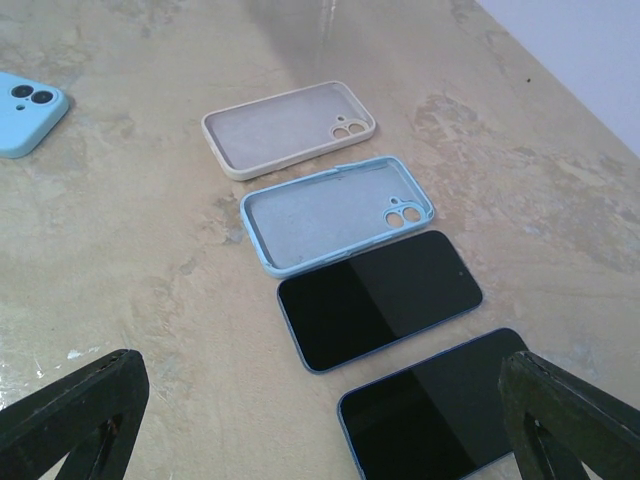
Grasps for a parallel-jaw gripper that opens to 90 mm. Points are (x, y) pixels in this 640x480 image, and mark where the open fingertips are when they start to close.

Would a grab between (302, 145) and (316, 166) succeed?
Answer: Yes

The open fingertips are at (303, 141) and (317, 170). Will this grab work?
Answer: Yes

